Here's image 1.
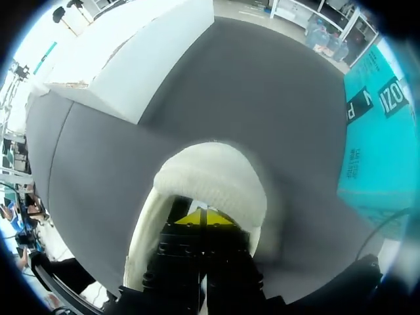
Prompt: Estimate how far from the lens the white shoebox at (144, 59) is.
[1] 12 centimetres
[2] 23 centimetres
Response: 1

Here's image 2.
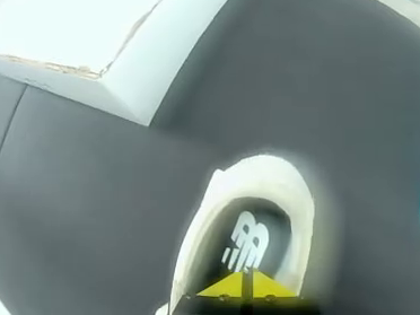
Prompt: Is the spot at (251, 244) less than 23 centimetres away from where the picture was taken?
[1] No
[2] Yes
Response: 2

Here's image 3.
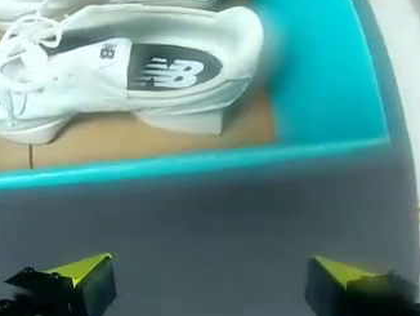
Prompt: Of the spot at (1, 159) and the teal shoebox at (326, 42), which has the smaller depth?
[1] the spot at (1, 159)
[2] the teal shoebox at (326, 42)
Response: 2

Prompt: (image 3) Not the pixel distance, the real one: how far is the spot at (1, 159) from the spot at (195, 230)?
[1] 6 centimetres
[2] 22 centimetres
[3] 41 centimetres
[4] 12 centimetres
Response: 2

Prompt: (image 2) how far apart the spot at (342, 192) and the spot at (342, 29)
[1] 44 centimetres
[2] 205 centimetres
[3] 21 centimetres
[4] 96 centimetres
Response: 3

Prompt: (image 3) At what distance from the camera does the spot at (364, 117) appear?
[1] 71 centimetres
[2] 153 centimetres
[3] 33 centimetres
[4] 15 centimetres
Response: 4

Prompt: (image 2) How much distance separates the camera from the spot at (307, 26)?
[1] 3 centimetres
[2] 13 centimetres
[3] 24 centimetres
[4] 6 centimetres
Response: 3

